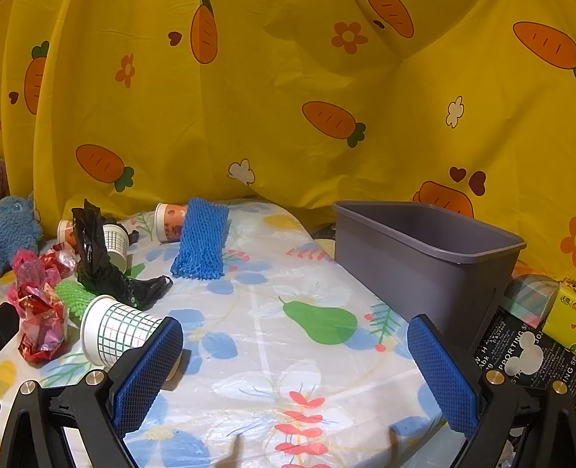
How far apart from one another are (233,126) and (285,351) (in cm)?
44.5

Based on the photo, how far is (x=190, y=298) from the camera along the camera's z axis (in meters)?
0.316

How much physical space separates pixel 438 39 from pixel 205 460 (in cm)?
76.7

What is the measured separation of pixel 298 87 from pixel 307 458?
0.667 meters

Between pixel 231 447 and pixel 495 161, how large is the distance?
1.932ft

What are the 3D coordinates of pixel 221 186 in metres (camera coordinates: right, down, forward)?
(-0.144, -0.105, 0.579)

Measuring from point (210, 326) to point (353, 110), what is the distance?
58.1 centimetres

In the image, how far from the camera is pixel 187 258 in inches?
14.80

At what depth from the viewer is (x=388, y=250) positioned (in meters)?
0.286

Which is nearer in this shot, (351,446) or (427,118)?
(351,446)

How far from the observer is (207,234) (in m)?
0.427

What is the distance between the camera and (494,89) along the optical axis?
351 mm

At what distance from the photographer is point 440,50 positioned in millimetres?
437

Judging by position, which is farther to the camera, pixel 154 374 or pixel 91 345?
pixel 91 345

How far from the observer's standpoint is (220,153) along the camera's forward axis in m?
0.525

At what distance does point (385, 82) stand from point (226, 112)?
40.0 cm

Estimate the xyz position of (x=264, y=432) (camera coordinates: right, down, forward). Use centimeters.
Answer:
(-1.7, 14.1, 15.9)

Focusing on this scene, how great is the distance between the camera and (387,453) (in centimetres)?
13.7

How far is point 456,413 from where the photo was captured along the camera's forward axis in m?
0.058

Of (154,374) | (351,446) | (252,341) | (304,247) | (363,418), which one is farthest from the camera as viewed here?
(304,247)

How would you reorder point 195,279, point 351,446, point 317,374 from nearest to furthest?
point 351,446 → point 317,374 → point 195,279

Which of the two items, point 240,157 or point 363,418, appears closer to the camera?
point 363,418

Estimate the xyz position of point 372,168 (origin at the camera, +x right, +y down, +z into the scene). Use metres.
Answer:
(0.220, -0.172, 0.680)
